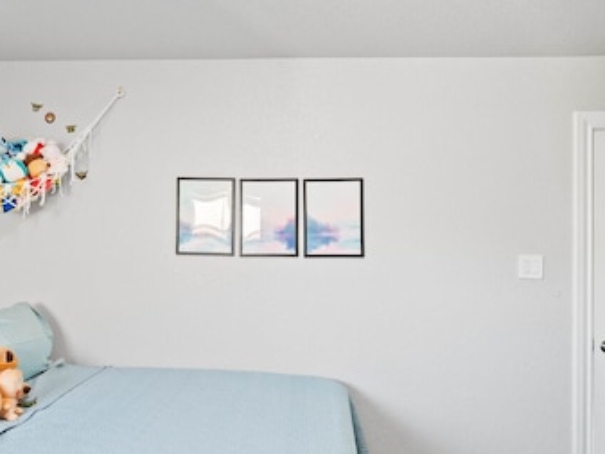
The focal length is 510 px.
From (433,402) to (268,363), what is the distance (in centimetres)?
89

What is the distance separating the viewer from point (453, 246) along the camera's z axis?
2.66 metres

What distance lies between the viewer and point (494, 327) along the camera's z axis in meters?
2.61

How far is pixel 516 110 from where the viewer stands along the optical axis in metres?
2.68

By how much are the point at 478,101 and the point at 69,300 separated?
7.94ft

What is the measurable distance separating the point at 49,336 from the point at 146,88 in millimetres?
1387

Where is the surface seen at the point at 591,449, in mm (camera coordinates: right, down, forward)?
(1477, 1141, 2521)

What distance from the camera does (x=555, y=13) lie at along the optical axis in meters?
2.22

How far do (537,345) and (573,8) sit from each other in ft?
5.13

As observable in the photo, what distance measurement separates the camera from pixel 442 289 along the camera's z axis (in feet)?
8.70

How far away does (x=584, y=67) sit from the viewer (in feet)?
8.75

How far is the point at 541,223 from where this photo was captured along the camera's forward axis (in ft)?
8.65

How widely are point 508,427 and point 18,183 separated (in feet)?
8.98

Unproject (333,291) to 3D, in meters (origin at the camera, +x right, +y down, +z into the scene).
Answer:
(0.16, 0.35, 2.69)

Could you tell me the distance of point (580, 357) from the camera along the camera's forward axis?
2.55 metres

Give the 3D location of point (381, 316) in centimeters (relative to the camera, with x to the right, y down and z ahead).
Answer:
(42, 48, 266)

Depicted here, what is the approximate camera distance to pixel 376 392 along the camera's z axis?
103 inches

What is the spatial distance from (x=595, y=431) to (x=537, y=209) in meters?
1.17
